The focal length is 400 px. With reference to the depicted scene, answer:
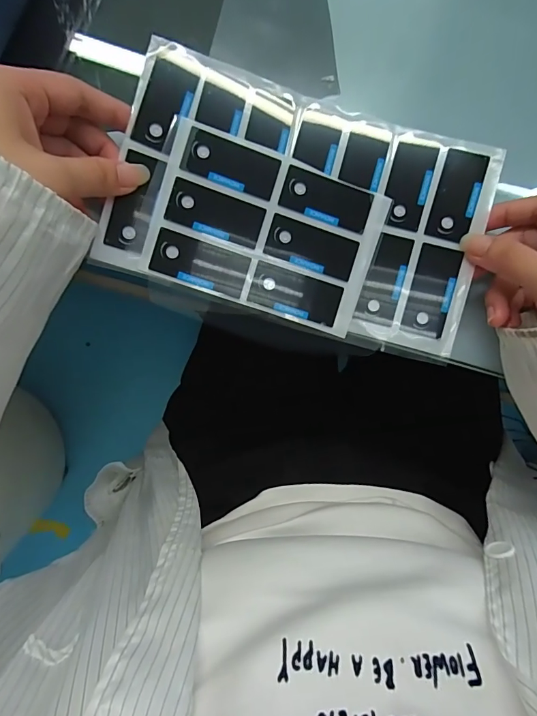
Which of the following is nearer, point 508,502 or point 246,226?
point 246,226

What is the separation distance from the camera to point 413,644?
0.659 feet

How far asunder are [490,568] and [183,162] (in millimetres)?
311

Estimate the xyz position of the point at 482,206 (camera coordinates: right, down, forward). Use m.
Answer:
(0.140, -0.099, 0.265)

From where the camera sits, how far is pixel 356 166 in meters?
0.27

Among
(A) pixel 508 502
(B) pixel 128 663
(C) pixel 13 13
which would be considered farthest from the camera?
(A) pixel 508 502

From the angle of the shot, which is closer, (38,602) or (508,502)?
(38,602)

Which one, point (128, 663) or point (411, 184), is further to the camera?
point (411, 184)

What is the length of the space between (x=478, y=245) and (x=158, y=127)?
0.21 m

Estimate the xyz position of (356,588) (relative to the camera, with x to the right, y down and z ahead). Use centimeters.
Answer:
(5.1, 13.4, 23.4)

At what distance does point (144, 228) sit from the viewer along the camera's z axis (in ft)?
0.82

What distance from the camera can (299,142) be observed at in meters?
0.27

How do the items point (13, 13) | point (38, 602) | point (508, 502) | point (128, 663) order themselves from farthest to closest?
1. point (508, 502)
2. point (38, 602)
3. point (13, 13)
4. point (128, 663)

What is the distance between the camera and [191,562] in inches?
9.70

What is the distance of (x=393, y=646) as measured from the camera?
201mm

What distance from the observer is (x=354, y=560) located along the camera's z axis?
258 millimetres

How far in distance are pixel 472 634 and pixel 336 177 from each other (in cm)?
27.2

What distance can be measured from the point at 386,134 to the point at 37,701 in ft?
1.22

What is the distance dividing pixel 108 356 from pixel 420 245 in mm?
681

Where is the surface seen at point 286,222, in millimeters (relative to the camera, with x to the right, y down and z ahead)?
(12, -88, 264)

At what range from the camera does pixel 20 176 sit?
0.18 meters

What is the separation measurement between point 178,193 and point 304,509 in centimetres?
25.1

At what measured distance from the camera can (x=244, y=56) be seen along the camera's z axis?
0.870 feet
